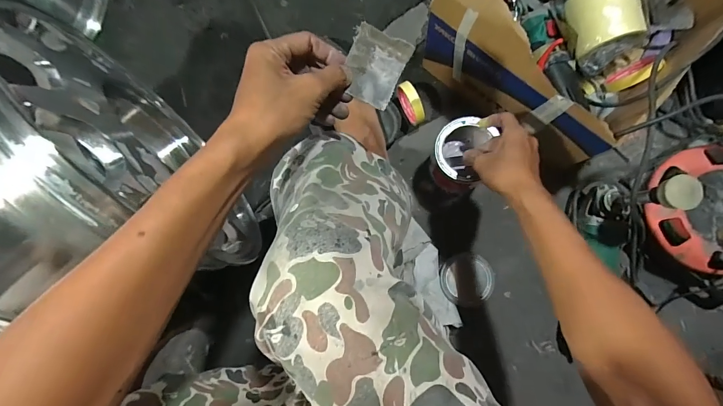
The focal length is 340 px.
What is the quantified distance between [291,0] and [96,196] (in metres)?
0.613

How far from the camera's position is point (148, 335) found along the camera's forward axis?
216 mm

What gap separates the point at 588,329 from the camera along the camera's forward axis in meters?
0.313

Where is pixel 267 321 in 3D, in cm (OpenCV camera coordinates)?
(-6.0, 7.6, 21.8)

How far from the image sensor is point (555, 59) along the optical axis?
58.4 cm

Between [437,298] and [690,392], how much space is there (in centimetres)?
38.5

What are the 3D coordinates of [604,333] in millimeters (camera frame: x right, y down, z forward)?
(215, 116, 301)

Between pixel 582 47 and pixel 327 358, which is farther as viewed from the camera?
pixel 582 47

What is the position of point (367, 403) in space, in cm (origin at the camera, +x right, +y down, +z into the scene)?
(0.4, 12.8, 21.6)

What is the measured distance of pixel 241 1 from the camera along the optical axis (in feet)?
2.397

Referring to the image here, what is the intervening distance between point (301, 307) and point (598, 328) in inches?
10.75

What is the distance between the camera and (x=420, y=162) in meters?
0.674

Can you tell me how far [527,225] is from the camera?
15.09 inches

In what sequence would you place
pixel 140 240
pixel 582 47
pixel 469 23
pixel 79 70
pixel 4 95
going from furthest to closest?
pixel 582 47, pixel 469 23, pixel 79 70, pixel 4 95, pixel 140 240

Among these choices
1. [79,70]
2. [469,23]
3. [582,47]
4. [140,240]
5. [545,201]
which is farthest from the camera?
[582,47]

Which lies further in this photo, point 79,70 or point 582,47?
point 582,47

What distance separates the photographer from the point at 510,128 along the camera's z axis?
1.494ft

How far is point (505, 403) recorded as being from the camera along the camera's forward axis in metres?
0.596

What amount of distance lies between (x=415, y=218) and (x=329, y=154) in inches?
14.28

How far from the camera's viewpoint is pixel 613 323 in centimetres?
29.9

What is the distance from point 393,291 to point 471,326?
45.0 centimetres

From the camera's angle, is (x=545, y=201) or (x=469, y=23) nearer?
(x=545, y=201)

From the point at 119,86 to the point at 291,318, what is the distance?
1.526 feet
